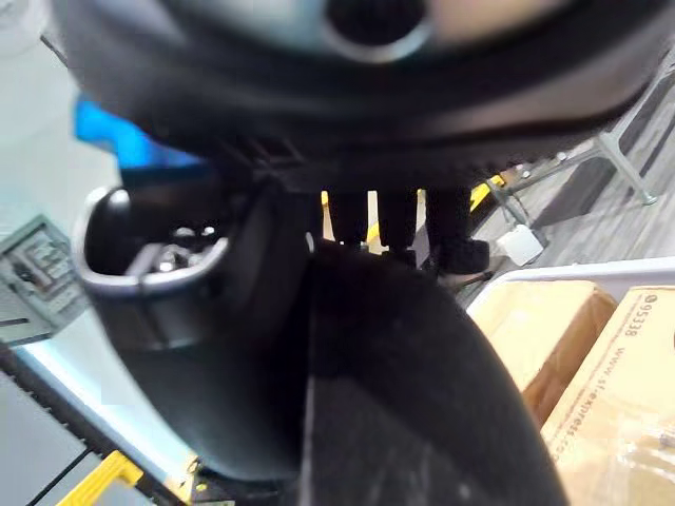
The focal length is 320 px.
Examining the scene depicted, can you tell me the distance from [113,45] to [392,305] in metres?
0.064

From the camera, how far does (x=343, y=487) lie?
0.046 m

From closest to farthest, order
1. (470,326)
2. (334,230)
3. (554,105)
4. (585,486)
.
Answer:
(554,105) → (470,326) → (334,230) → (585,486)

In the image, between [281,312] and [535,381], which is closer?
[281,312]

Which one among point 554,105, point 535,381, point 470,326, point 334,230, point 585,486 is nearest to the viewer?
point 554,105

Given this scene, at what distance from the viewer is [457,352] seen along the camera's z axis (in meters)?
0.063

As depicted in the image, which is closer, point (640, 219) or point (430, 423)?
point (430, 423)

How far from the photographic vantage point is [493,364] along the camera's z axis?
66 millimetres

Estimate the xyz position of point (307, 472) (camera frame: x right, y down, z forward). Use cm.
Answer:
(-0.6, 3.2, 4.8)

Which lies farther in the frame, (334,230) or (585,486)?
(585,486)

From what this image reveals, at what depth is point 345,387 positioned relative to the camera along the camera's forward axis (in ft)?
0.187

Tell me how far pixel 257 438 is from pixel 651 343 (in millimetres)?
291

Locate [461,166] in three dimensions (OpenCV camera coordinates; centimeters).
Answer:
(2.2, -1.8, 6.1)

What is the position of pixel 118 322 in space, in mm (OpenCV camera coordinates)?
(-38, 10, 54)

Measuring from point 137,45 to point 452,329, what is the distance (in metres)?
0.071

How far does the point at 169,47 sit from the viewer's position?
4.3 cm

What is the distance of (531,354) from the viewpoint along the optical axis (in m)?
0.302

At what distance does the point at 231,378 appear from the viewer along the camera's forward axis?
6.1 centimetres

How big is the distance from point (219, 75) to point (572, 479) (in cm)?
28.5

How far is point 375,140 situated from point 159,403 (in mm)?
65

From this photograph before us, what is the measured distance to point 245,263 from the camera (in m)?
0.056

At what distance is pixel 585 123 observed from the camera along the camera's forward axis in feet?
0.181

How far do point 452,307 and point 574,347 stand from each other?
0.970 ft
